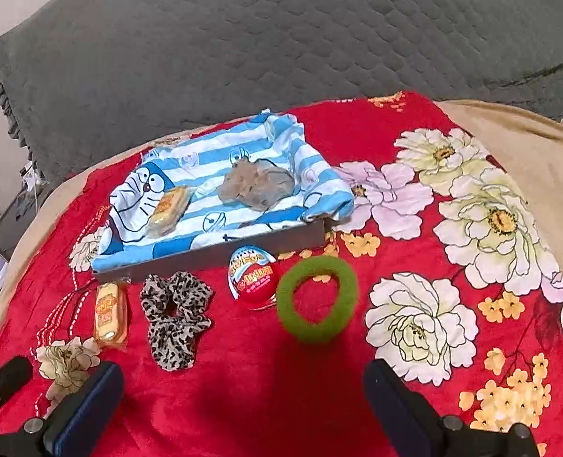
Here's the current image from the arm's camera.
1. Answer this for the image: pixel 406,81 closer to the camera than pixel 472,256?
No.
2. What is the distance between the camera and pixel 177,154? Answer in a sentence.
The distance between the lens and pixel 177,154 is 18.5 inches.
3. Let me know the depth of pixel 13,235. Answer in a sentence.
In camera coordinates, pixel 13,235 has a depth of 28.6 inches.
4. Does pixel 333,112 or pixel 331,285 sit farther from the camera? Answer in a sentence.
Of the two, pixel 333,112 and pixel 331,285, the farther is pixel 333,112.
